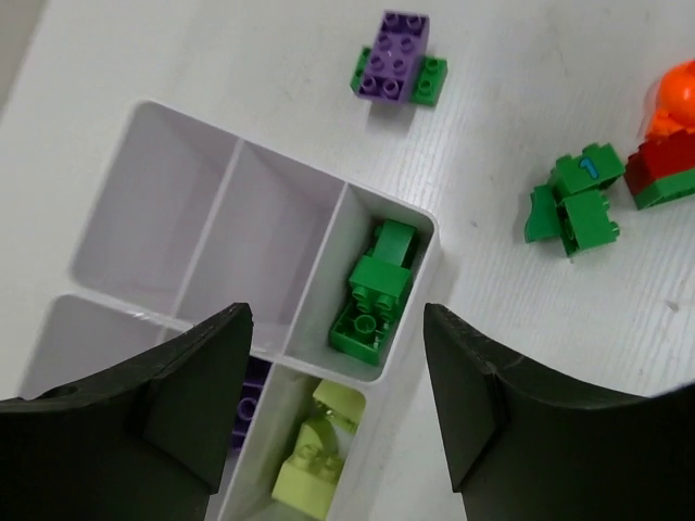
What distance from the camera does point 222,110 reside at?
34.5 cm

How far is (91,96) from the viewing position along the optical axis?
1.256 feet

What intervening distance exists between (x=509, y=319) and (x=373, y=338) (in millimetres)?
88

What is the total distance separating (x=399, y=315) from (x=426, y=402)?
0.216 feet

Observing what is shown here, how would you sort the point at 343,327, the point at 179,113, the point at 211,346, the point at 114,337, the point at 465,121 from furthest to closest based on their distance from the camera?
the point at 465,121 → the point at 343,327 → the point at 114,337 → the point at 179,113 → the point at 211,346

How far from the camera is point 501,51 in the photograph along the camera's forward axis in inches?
11.53

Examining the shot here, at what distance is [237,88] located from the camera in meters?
0.34

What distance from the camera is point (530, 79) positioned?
0.28m

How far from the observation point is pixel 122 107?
372 millimetres

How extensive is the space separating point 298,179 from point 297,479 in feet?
0.53

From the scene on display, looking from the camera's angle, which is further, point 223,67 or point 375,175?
point 223,67

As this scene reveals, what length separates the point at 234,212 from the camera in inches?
8.39

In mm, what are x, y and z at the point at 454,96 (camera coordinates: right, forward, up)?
(73, 297, 120)

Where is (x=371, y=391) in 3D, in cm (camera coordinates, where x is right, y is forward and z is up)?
(1.1, 21.6, -6.3)

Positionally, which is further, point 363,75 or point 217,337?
point 363,75

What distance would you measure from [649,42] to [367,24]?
0.626 ft

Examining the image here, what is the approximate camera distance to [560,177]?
0.25 m

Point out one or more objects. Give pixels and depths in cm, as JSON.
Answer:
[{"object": "green brick", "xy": [588, 168], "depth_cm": 24.0}, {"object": "white bench", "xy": [510, 98], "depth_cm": 28.7}]
